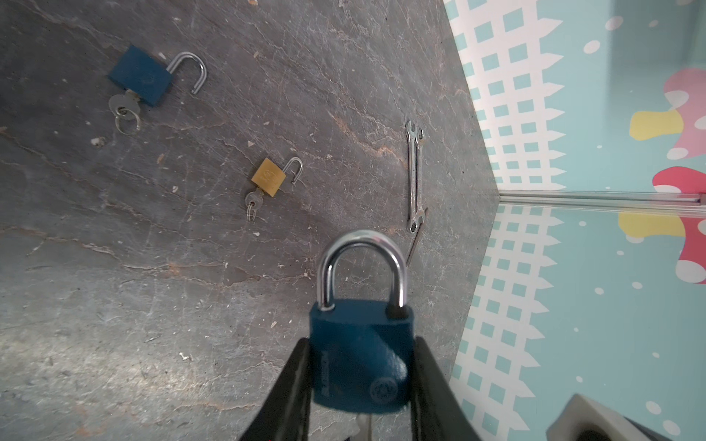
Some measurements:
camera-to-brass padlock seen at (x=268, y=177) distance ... 22.2 centimetres.
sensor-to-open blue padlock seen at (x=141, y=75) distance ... 15.8 centimetres.
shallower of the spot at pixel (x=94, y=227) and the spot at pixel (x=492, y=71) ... The spot at pixel (x=94, y=227).
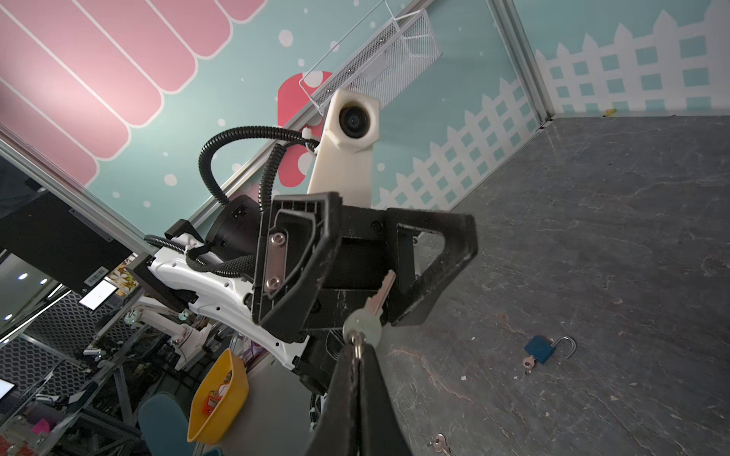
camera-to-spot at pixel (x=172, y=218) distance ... 63.8 centimetres.
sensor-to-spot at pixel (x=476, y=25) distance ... 63.4 centimetres.
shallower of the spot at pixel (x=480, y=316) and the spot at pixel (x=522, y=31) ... The spot at pixel (x=480, y=316).
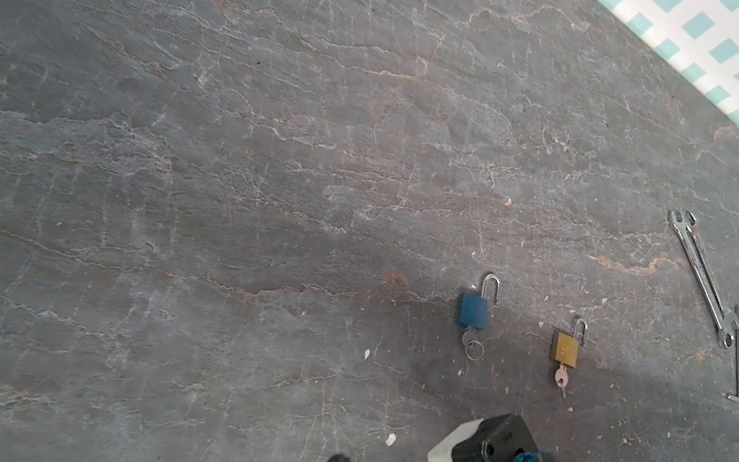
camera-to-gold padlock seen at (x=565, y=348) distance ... 33.3 centimetres.
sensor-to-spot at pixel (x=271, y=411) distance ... 27.0 centimetres.
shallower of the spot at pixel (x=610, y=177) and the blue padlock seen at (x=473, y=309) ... The blue padlock seen at (x=473, y=309).
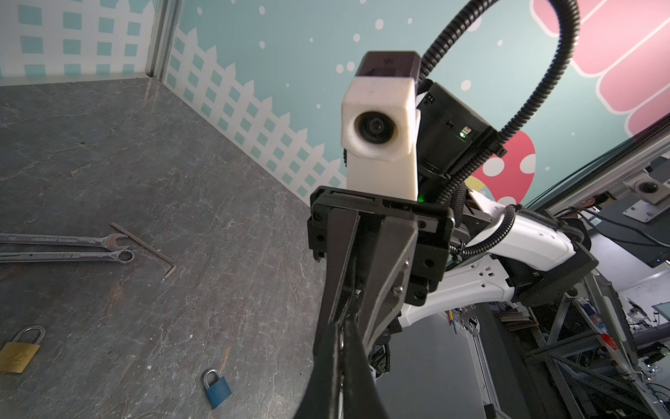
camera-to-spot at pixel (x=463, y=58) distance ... 49.3 centimetres.
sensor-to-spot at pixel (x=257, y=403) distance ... 34.2 centimetres.
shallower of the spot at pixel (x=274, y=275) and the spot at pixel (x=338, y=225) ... The spot at pixel (x=338, y=225).
